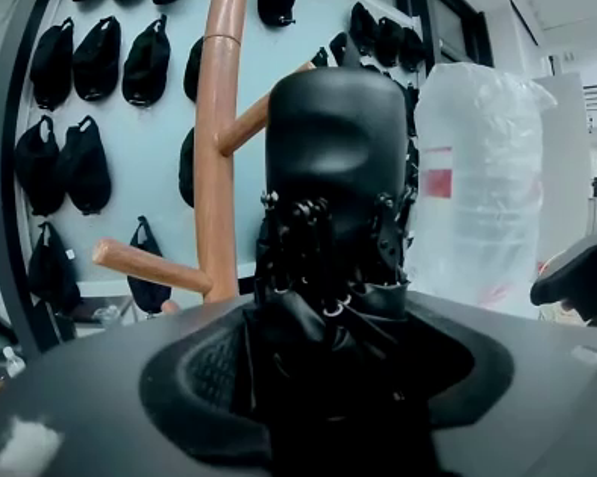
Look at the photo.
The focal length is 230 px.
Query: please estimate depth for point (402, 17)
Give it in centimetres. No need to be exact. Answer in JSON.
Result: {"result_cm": 76}
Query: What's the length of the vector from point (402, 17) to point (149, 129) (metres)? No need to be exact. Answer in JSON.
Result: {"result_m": 1.31}
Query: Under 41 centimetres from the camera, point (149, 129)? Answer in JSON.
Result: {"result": false}
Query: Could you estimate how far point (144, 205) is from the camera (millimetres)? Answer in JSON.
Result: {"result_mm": 633}
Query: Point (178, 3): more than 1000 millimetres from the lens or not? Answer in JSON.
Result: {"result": false}
